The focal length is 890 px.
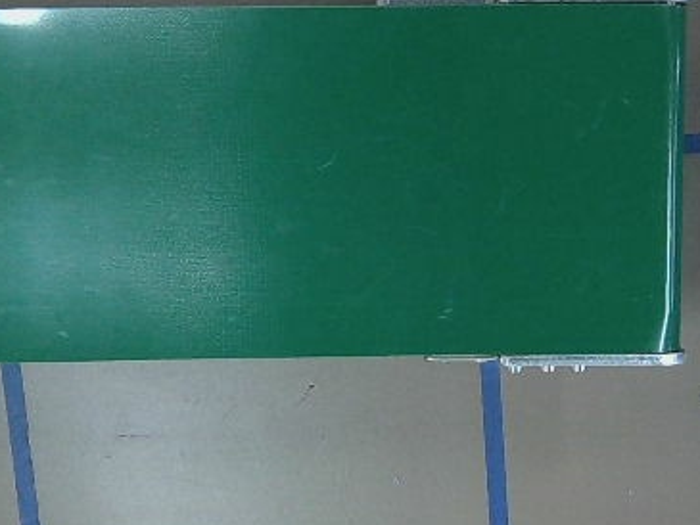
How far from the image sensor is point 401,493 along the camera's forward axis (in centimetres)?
46.3

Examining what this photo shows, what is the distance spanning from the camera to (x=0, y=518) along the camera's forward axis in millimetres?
482

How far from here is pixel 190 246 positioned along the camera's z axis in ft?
1.272

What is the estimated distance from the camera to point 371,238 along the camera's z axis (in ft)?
1.249

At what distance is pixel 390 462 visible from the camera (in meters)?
0.461

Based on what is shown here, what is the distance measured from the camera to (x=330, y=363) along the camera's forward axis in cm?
45.7

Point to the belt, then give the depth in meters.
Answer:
[246,177], 0.383 meters

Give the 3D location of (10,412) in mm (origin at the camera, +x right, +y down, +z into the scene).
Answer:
(-172, 77, 474)

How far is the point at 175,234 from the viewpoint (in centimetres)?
38.8

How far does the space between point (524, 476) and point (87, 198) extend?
253 mm

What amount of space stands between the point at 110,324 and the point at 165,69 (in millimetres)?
111

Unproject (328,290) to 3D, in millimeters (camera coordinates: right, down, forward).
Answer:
(-9, 12, 384)

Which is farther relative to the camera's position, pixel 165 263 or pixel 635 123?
pixel 165 263

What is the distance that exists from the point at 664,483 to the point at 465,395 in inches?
4.56

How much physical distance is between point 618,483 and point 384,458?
0.405ft

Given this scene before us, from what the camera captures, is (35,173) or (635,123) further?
(35,173)

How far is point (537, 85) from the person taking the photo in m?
0.367
